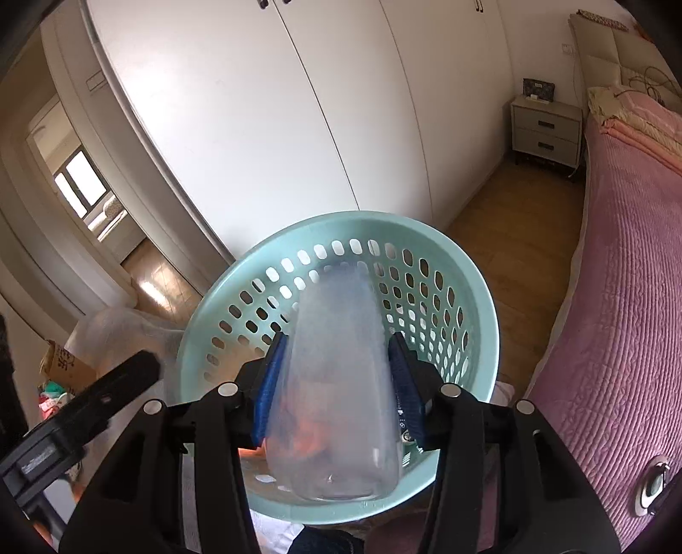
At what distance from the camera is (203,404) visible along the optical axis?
6.7 centimetres

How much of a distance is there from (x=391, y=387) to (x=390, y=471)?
33 millimetres

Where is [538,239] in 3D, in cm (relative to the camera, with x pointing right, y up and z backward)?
(90.7, 17.2, -94.7)

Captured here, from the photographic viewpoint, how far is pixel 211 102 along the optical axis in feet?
1.156

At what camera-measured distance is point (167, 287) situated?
1.886 m

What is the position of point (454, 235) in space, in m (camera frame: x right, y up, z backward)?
(0.530, 0.195, -1.135)

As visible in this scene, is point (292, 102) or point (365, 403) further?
point (292, 102)

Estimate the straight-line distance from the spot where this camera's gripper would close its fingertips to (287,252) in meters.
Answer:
0.170

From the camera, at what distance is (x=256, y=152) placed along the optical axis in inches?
18.08

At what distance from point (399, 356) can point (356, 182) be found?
64.6 centimetres

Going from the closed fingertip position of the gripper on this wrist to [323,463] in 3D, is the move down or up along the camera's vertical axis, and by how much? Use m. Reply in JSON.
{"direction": "down", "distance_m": 0.022}

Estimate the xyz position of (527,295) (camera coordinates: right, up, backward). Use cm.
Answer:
(70.8, -7.0, -81.9)

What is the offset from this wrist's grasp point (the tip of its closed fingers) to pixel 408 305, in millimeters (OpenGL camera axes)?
(75, 5, -157)

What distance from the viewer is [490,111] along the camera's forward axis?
1.067m

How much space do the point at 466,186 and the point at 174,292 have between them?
2104 millimetres

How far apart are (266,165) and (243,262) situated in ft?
1.013

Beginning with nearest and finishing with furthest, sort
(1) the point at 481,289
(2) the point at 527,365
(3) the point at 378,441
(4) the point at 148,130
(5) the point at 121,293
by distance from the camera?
(3) the point at 378,441 → (1) the point at 481,289 → (4) the point at 148,130 → (2) the point at 527,365 → (5) the point at 121,293

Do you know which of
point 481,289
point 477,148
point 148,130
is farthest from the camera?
point 477,148

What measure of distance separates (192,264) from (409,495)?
1.149 metres

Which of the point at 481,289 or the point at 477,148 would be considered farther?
the point at 477,148

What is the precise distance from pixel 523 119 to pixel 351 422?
184.2cm

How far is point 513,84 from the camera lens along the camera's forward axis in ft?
3.897

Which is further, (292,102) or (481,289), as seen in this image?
(292,102)

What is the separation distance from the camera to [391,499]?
9.5cm

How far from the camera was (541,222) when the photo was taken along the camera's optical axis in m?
0.994

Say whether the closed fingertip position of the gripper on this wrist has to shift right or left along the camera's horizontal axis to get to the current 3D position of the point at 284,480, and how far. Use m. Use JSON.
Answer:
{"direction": "left", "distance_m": 0.020}

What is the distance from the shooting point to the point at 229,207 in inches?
18.28
